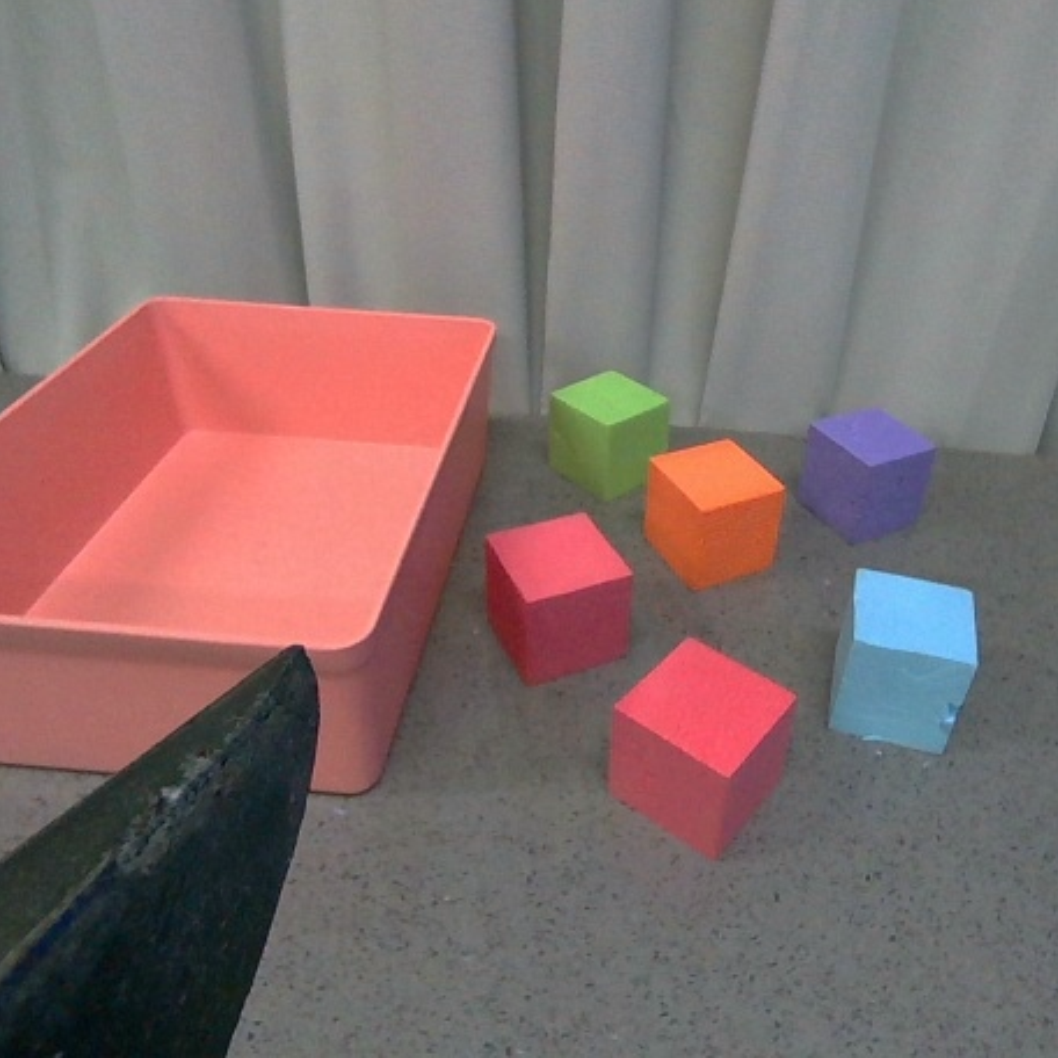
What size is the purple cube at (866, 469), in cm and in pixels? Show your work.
Real span ≈ 9.5 cm
Edges: (854, 542), (877, 409)
Span in pixels = √((877 − 854)² + (542 − 409)²) = 135 px
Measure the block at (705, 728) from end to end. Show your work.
Real span ≈ 8.0 cm
Edges: (649, 817), (746, 666)
Span in pixels = √((746 − 649)² + (817 − 666)²) = 179 px
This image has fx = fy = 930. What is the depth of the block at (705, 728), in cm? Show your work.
Depth = focal length × real span ÷ span in pixels = 930 × 8.0 ÷ 179 = 41.6 cm
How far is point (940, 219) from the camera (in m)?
0.631
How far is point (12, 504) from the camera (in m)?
0.493
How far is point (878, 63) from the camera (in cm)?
57.3
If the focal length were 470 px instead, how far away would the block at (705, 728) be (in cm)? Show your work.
Depth = focal length × real span ÷ span in pixels = 470 × 8.0 ÷ 179 = 21.0 cm
